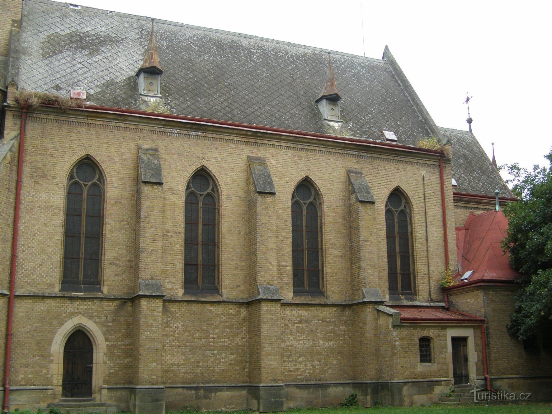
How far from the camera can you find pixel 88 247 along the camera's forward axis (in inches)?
776

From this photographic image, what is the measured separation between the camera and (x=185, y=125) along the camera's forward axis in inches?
842

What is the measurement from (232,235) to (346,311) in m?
4.81

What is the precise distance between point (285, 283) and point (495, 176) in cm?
1362

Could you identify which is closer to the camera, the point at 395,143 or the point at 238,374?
the point at 238,374

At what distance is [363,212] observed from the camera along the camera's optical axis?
881 inches

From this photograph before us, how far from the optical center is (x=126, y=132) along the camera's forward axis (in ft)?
67.9

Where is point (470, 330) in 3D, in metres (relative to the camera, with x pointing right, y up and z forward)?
(6.73, -4.28, 21.75)

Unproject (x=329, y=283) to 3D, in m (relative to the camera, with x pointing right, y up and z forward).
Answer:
(1.89, -2.68, 22.15)

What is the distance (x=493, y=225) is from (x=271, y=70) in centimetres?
1091

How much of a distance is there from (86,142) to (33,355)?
6.69m

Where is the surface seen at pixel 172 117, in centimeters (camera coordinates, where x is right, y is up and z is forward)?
(-346, 301, 2124)

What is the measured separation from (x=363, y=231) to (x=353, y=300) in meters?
2.42

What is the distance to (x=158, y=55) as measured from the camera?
2382 cm

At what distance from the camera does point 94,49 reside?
23341 mm

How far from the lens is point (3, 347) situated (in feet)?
58.0

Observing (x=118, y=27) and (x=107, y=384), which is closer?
(x=107, y=384)

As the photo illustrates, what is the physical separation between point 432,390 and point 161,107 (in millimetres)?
13218

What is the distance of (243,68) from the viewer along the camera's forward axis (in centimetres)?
2573

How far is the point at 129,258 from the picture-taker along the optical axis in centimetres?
1981

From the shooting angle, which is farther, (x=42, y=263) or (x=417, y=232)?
(x=417, y=232)
